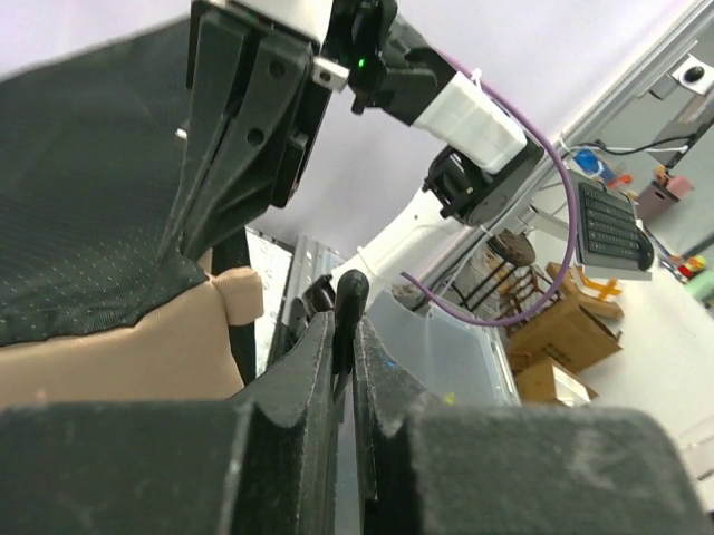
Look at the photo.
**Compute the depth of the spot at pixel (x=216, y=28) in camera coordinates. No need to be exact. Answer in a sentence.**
Relative to the camera, the spot at pixel (x=216, y=28) sits at a depth of 191 millimetres.

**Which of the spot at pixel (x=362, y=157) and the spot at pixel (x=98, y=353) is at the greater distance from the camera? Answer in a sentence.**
Measured from the camera, the farther of the spot at pixel (x=362, y=157) and the spot at pixel (x=98, y=353) is the spot at pixel (x=362, y=157).

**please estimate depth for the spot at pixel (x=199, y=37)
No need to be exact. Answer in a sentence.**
Judging by eye, the spot at pixel (x=199, y=37) is 195 millimetres from the camera.

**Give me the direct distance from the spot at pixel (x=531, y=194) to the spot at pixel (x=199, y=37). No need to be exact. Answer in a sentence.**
In the real scene, the spot at pixel (x=531, y=194) and the spot at pixel (x=199, y=37) are separated by 746 millimetres, point to point.

